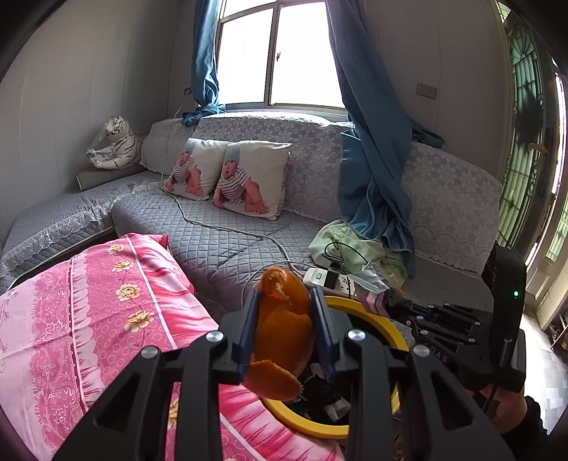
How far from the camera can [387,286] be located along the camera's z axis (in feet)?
0.630

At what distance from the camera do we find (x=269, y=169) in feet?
3.157

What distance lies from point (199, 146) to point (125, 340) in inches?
47.10

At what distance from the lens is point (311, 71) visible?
1252 mm

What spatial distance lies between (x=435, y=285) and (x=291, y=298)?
765 millimetres

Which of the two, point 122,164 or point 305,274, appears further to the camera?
point 122,164

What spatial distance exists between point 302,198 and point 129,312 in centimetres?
90.4

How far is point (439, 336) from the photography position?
0.142 metres

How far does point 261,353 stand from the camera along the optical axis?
94 millimetres

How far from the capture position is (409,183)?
79.9 cm

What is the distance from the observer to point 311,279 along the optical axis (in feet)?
1.923

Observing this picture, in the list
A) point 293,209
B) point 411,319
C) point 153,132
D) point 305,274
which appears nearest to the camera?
point 411,319

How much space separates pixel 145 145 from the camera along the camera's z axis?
164.2 cm

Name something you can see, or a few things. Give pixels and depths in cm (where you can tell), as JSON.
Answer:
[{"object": "orange peel", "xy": [282, 330], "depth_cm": 9.7}, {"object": "yellow-rimmed bin", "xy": [369, 311]}, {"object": "window", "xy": [280, 53]}]

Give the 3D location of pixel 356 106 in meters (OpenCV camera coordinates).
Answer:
(0.309, -0.581, 0.771)

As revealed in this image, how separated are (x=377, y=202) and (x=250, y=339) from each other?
816mm

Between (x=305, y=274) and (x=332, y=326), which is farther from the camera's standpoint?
(x=305, y=274)

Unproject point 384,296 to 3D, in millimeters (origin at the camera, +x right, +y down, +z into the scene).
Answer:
(95, 53, 187)
